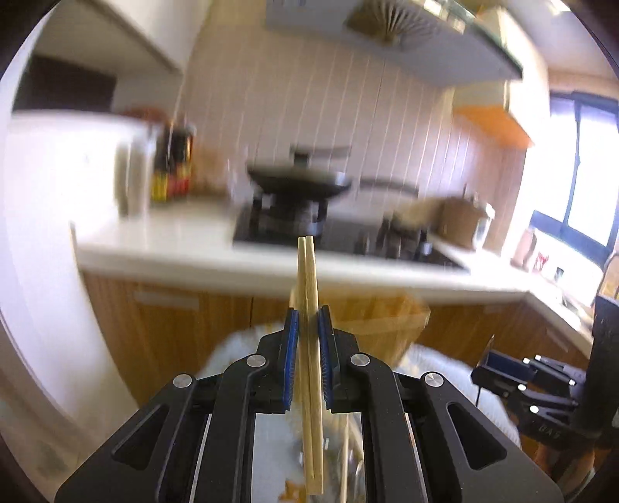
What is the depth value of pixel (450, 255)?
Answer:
Close to 0.772 m.
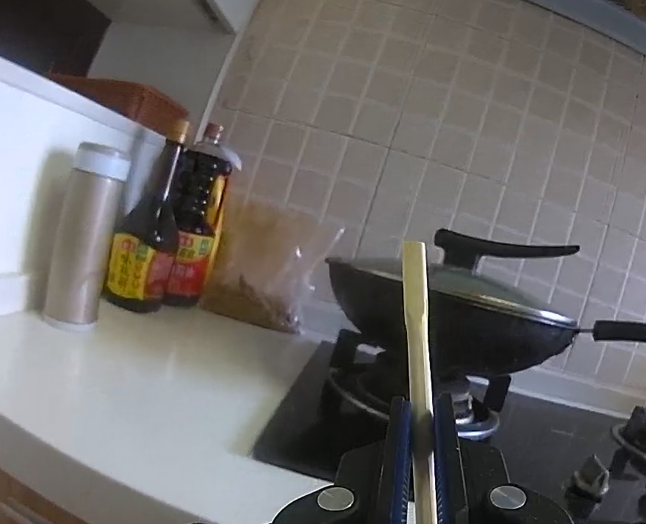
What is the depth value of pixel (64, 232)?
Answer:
Close to 0.448 m.
